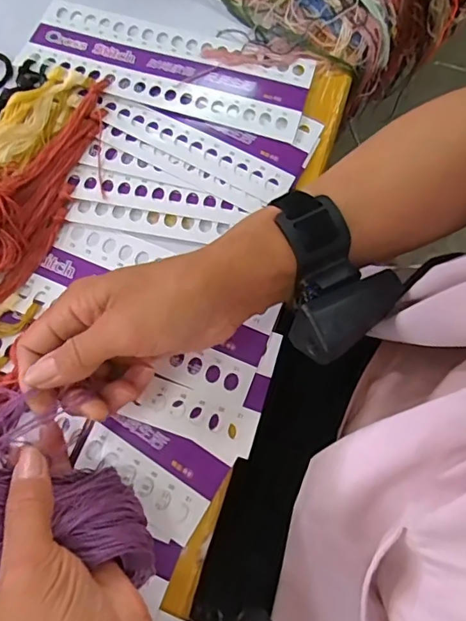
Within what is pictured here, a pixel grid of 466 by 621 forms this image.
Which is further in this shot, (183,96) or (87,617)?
(183,96)

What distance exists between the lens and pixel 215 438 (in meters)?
0.34

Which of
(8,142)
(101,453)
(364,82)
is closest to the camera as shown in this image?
(101,453)

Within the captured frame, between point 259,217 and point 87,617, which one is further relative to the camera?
point 259,217

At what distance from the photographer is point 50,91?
1.257 ft

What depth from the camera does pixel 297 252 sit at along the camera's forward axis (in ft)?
0.92

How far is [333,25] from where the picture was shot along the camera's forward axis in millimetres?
410

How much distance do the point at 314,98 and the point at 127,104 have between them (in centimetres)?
15.5

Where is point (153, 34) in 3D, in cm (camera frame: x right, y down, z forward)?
(-7.0, -24.3, 41.4)

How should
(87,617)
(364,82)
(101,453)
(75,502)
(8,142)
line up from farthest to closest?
(364,82), (8,142), (101,453), (75,502), (87,617)

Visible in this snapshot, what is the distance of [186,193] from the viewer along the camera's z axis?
37.6 centimetres

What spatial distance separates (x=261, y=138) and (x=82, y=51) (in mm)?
176

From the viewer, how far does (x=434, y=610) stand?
0.25 m

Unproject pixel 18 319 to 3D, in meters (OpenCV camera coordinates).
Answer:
(-0.153, 0.006, 0.348)

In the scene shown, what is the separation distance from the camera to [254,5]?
0.42 m

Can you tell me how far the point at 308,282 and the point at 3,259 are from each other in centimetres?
21.4

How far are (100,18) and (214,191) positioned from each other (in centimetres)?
20.3

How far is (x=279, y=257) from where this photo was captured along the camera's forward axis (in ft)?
0.92

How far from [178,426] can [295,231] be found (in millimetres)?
151

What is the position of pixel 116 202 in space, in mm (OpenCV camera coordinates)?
(-90, -83, 371)

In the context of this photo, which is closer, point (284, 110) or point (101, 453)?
point (101, 453)

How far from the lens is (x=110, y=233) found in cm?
36.7
